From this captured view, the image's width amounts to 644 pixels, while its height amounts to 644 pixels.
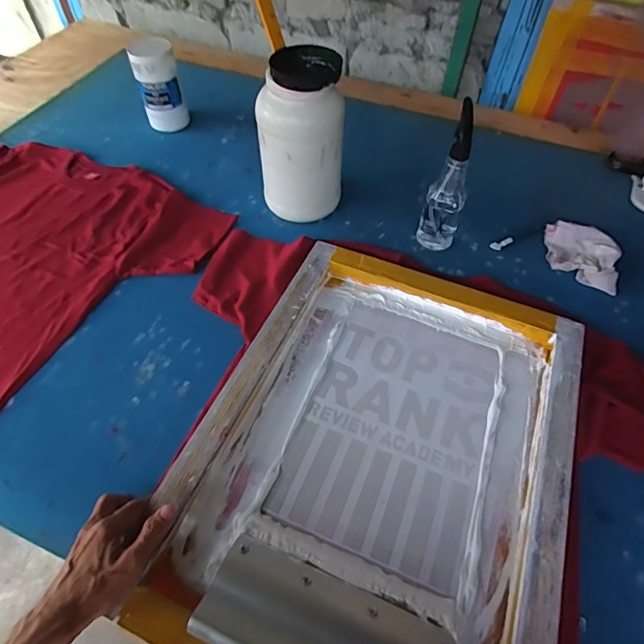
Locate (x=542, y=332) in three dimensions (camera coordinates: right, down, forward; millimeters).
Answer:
(350, 17, 703)

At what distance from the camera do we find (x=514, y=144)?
1062 millimetres

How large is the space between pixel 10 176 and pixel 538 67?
4.226ft

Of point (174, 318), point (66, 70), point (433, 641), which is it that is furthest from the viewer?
point (66, 70)

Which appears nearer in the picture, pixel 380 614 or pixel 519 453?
pixel 380 614

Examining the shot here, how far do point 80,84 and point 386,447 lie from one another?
4.244 feet

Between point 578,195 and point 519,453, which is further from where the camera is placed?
point 578,195

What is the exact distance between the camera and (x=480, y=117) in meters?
1.13

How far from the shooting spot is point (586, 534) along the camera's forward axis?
0.56m

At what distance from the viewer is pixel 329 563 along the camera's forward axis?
504 mm

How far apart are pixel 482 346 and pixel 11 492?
0.69m

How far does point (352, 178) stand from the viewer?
3.116 feet

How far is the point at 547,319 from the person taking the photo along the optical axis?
709 mm

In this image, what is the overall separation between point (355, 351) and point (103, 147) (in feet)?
2.59

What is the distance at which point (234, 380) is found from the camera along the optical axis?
0.63 m

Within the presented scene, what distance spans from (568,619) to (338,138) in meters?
0.73

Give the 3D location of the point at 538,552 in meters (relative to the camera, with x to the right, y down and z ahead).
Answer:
(0.245, 0.260, 0.501)

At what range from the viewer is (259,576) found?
474mm

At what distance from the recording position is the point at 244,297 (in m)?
0.76

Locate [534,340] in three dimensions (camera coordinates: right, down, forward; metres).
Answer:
(0.341, 0.030, 0.712)

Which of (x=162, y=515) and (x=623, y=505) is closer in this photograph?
(x=162, y=515)

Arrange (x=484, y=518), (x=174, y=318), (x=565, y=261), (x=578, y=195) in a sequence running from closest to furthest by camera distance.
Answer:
(x=484, y=518) → (x=174, y=318) → (x=565, y=261) → (x=578, y=195)

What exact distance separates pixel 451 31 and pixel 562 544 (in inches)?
49.86
